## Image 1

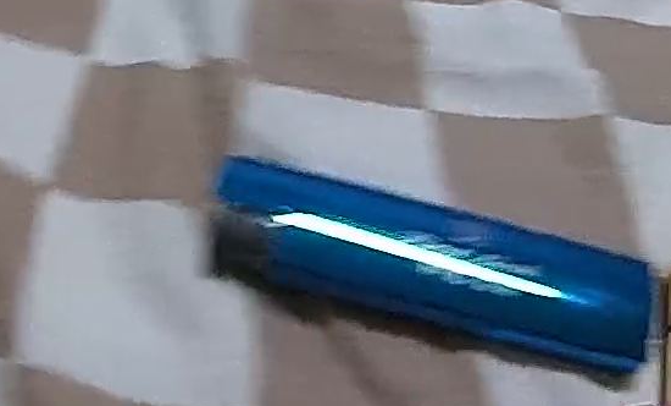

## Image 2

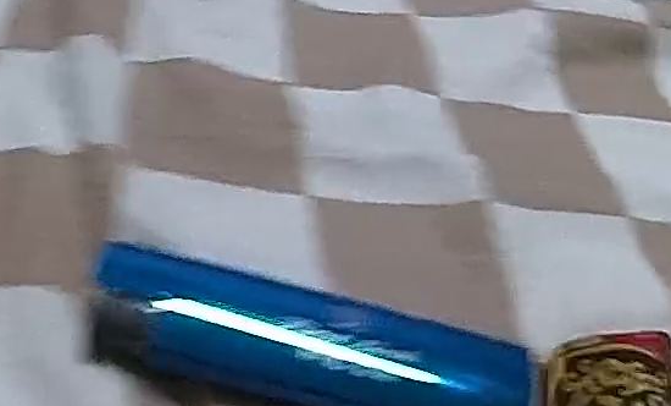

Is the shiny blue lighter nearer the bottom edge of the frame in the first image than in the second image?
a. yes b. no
b.
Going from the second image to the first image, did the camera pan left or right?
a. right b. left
b.
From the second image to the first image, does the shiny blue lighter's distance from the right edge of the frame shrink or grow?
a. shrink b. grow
a.
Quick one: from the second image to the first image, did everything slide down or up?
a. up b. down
a.
